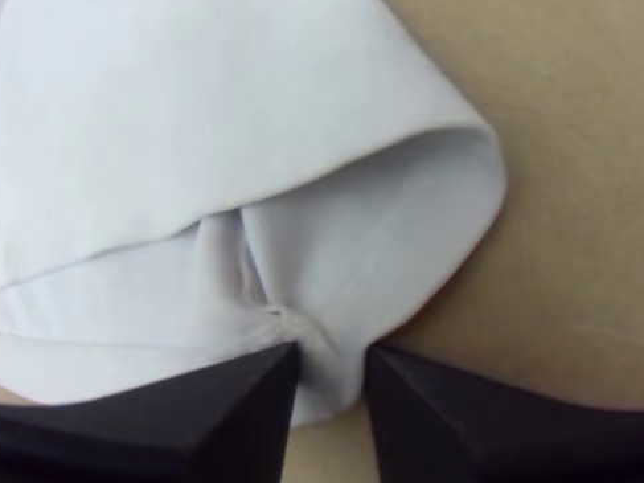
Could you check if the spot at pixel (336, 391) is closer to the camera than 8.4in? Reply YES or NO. YES
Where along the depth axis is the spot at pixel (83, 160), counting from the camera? roughly 6.7in
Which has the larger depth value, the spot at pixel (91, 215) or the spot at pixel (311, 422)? the spot at pixel (91, 215)
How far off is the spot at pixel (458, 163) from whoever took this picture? roughly 4.4in
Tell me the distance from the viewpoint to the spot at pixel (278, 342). roughly 4.8in
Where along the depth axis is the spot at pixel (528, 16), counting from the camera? roughly 4.4in
